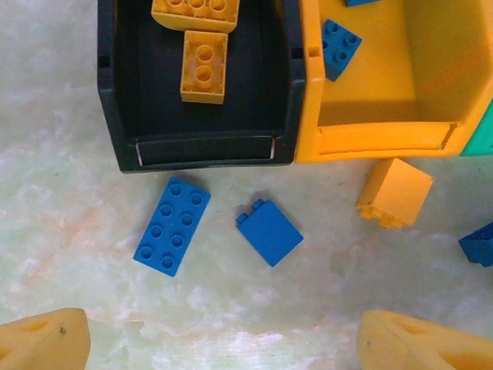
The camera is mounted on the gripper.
Question: which direction does the black bin near 142,92 need to be dragged to reach the orange bin near 423,77, right or left?
Answer: right

Question: If the blue brick near 167,236 stays put, which way does the orange bin near 423,77 go to reach it, right or left?
Answer: left

Question: Taking the blue brick near 167,236 as the starting point, is the orange bin near 423,77 up or down in the frame?
Answer: up

Question: Relative to the photo, should the blue brick near 167,236 be pushed down or up so it arrives at the black bin near 142,92?
Answer: up

